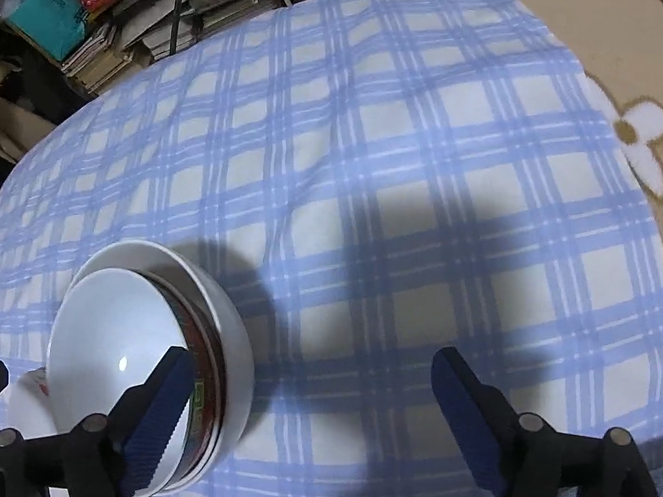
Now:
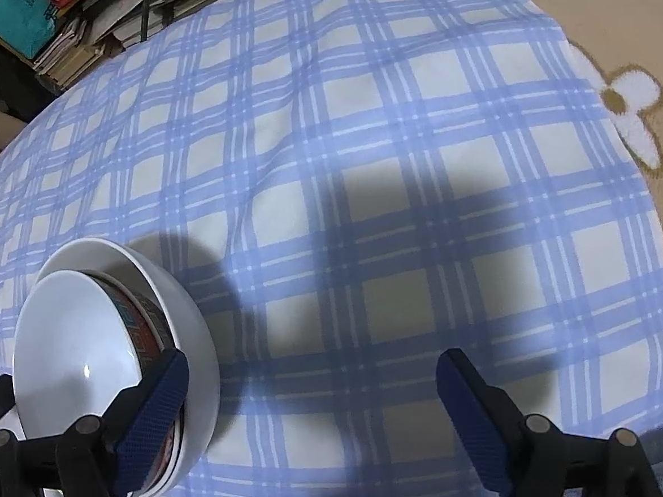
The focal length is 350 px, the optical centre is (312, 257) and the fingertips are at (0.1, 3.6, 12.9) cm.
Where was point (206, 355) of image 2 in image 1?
[244, 356]
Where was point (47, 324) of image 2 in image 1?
[88, 320]
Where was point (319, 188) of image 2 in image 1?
[354, 205]
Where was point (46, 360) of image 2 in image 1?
[83, 355]
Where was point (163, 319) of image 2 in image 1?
[210, 319]
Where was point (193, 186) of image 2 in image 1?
[233, 197]
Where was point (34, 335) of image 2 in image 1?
[73, 329]
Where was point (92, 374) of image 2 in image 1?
[128, 368]
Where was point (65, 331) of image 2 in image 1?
[107, 327]
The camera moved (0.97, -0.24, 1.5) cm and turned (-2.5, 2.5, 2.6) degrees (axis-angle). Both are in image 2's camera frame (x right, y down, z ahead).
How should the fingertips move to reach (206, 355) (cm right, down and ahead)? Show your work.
In image 1: (244, 356)
Lens distortion: too large to triangulate
Depth ≈ 13.9 cm
Right of the camera ≈ -4.5 cm
Down from the camera ≈ 4.2 cm
Offset = (right, down, depth) - fingertips = (-4.5, 4.2, 13.9) - (0.1, 3.6, 12.9) = (-4.6, 0.6, 1.0) cm
Between the fingers? maybe
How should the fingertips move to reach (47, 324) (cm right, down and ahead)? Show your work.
In image 1: (88, 320)
Lens distortion: too large to triangulate
Depth ≈ 14.2 cm
Right of the camera ≈ -14.0 cm
Down from the camera ≈ 3.6 cm
Offset = (right, down, depth) - fingertips = (-14.0, 3.6, 14.2) - (0.1, 3.6, 12.9) = (-14.1, 0.0, 1.3) cm
Between the fingers? no
